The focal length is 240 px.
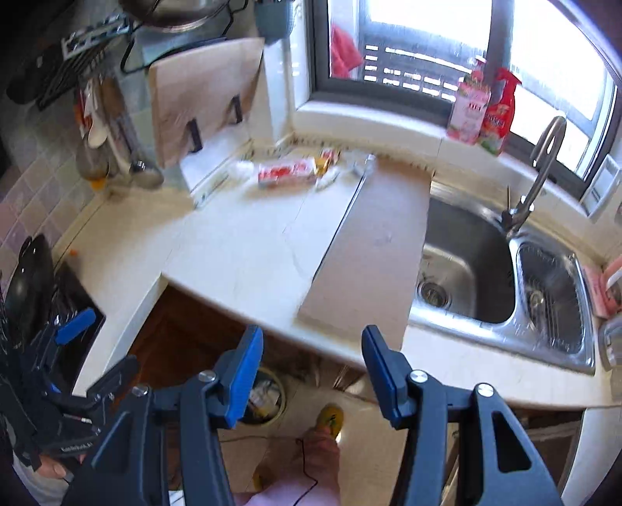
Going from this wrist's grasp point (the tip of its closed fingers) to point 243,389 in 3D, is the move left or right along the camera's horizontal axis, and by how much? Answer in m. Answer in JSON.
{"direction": "left", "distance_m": 0.028}

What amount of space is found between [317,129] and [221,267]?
500 millimetres

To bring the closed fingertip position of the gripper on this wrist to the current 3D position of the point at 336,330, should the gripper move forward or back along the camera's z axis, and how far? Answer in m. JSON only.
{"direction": "forward", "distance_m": 0.214}

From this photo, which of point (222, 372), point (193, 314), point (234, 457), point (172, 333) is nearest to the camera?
point (222, 372)

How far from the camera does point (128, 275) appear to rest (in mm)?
422

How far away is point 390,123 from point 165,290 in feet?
2.32

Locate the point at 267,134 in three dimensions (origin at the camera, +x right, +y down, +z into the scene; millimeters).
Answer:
(-124, -379, 596)

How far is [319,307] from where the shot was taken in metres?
0.36

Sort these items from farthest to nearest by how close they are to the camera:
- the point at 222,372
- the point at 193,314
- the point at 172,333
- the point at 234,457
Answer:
1. the point at 234,457
2. the point at 193,314
3. the point at 172,333
4. the point at 222,372

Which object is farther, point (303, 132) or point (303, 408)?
point (303, 408)

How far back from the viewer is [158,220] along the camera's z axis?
516 millimetres

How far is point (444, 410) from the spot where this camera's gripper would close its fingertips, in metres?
0.08

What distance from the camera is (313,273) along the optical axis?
0.41 metres

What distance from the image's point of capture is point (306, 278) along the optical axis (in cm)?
40.0

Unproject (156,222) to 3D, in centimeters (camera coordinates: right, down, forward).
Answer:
(-39.3, -11.5, 51.1)

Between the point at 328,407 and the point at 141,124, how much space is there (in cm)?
113.1

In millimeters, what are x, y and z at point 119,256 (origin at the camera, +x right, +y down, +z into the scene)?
(-482, -28, 457)

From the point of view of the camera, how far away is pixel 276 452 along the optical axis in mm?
788

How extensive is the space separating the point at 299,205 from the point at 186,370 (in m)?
0.59

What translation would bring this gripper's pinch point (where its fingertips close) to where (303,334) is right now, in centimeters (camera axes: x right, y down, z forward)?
(-1.3, 6.3, 21.7)

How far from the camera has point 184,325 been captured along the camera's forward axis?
0.57m

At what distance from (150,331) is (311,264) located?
40.1 centimetres

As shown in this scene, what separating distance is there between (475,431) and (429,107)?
800 millimetres

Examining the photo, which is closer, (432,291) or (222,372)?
(222,372)

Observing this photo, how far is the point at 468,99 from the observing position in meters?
0.39

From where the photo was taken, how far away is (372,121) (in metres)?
0.55

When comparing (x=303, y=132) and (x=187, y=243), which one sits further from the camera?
(x=303, y=132)
